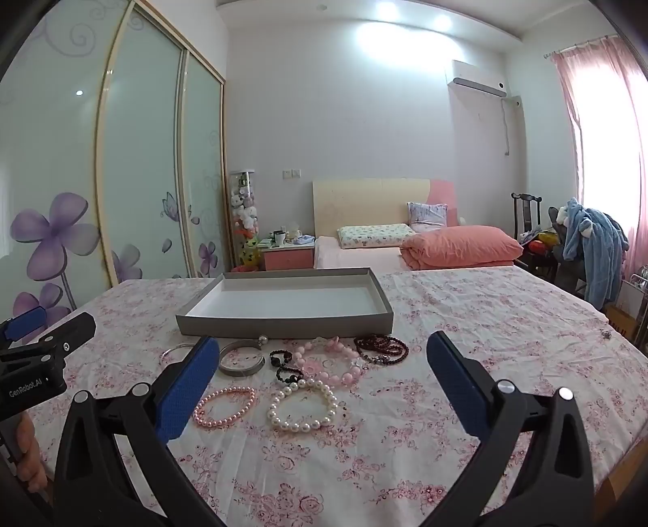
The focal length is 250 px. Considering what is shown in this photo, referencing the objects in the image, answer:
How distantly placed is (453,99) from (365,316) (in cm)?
299.7

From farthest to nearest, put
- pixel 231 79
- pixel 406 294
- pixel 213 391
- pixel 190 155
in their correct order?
pixel 231 79 → pixel 190 155 → pixel 406 294 → pixel 213 391

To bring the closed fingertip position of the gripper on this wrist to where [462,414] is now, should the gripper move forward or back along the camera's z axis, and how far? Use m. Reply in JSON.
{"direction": "back", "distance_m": 0.064}

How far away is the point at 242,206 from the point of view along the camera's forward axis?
2227mm

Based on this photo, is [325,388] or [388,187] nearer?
[325,388]

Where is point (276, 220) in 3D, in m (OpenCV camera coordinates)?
(-0.474, -0.427, 2.475)

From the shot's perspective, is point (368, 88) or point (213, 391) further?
point (368, 88)

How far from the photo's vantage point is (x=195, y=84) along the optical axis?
1.487 m

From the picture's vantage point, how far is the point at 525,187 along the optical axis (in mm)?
2329

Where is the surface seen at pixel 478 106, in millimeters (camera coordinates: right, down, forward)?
(1838, -1865, 2116)

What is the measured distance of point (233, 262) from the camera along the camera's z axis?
8.269 ft

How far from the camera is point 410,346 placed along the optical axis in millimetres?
307

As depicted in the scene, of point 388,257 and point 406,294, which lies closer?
point 406,294

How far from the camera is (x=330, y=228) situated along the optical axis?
241.1 centimetres

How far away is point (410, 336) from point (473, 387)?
11.13 inches

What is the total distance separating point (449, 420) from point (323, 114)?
2.602 m

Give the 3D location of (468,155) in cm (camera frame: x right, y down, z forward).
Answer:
(163.7, -121.4, 229.1)

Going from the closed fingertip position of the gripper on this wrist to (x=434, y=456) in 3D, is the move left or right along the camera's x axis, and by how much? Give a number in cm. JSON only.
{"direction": "right", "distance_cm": 9.0}

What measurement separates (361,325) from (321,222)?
212.3cm

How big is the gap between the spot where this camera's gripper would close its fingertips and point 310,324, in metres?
0.207

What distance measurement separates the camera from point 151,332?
345 mm

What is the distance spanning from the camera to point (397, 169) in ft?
7.706

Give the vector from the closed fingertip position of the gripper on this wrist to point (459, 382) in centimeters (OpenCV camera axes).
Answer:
(4.6, 0.5, -5.8)

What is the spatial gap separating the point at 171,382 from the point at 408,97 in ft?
9.541

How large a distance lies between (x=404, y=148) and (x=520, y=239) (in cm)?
148.9

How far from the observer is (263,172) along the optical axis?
2.347 meters

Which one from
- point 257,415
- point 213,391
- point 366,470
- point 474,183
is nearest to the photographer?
point 366,470
